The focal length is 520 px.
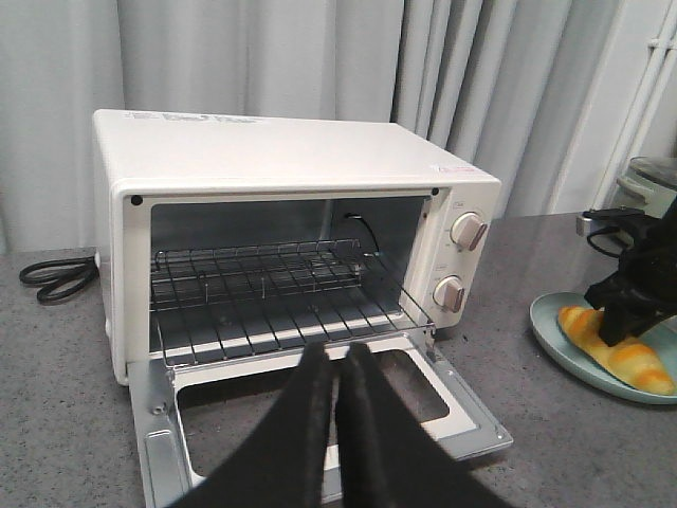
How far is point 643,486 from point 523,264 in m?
0.403

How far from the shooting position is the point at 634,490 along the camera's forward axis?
453mm

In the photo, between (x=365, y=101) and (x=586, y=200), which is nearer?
(x=365, y=101)

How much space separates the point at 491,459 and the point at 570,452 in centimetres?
8.3

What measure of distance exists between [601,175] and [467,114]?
404 millimetres

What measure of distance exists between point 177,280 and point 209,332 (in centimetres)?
9.5

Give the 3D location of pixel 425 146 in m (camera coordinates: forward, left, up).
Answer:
(0.580, -0.096, 0.096)

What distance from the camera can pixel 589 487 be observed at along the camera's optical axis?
44.9 centimetres

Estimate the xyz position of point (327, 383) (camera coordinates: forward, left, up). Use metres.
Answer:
(0.093, 0.002, -0.027)

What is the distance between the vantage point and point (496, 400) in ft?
1.733

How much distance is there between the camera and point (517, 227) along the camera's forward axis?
0.956m

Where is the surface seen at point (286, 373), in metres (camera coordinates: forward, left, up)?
(0.509, 0.052, -0.137)

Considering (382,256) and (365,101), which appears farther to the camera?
(365,101)

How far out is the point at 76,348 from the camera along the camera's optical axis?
501mm

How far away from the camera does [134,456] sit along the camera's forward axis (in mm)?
406

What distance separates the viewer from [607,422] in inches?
20.64

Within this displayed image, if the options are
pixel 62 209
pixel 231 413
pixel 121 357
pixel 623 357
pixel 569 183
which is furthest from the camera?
pixel 569 183

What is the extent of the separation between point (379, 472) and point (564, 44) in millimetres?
1002

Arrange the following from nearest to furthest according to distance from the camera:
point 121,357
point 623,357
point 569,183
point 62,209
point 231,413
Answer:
point 121,357
point 231,413
point 623,357
point 62,209
point 569,183

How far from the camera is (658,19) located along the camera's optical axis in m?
0.962

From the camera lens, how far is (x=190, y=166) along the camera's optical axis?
0.410 metres

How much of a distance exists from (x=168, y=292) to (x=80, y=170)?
20.6 centimetres

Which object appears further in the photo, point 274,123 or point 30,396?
point 274,123
